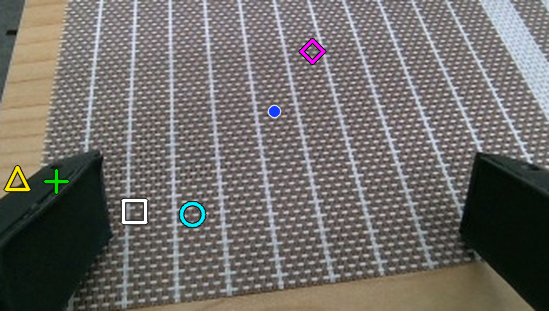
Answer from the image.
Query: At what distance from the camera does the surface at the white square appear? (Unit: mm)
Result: Maybe 97 mm.
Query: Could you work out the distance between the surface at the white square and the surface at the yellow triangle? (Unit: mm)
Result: Roughly 37 mm.
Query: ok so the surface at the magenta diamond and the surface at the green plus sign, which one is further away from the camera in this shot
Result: It's the surface at the magenta diamond.
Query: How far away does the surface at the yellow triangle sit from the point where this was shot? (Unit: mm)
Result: Close to 100 mm.
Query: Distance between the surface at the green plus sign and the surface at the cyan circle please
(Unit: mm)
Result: It's about 38 mm.
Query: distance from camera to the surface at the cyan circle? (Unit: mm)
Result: Its depth is about 98 mm.
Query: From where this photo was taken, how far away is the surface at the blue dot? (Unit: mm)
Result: It's about 113 mm away.
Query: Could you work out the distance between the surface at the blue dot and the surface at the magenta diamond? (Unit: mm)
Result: It's about 28 mm.
